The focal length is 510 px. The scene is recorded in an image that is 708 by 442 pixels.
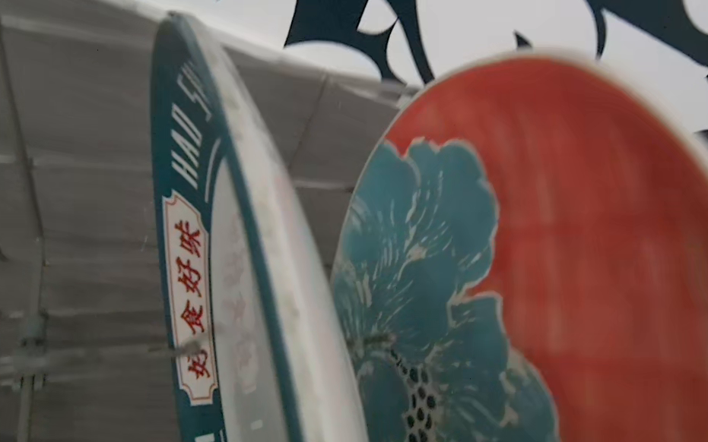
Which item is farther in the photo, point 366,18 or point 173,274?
point 366,18

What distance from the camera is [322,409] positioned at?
0.060 m

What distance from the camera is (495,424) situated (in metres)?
0.178

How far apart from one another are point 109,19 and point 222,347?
306 millimetres

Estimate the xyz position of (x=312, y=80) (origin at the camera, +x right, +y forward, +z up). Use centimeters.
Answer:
(-3.3, 44.1, 10.8)

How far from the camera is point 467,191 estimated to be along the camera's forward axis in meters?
0.196

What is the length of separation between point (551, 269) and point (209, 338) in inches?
4.94

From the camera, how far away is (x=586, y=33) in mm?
447

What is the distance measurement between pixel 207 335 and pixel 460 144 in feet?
0.383

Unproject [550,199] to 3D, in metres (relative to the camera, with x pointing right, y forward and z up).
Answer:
(0.063, 0.160, 0.006)

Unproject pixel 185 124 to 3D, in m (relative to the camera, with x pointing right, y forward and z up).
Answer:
(-0.046, 0.147, 0.024)

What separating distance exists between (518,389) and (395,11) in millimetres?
346

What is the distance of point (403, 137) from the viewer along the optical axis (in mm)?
222

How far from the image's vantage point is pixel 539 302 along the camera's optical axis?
0.544 feet

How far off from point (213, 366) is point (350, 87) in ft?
1.016

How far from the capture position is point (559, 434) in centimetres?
15.3

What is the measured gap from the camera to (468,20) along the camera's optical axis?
0.443 m

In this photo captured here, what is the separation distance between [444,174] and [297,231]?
14.6cm

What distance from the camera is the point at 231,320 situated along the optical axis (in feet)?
0.577
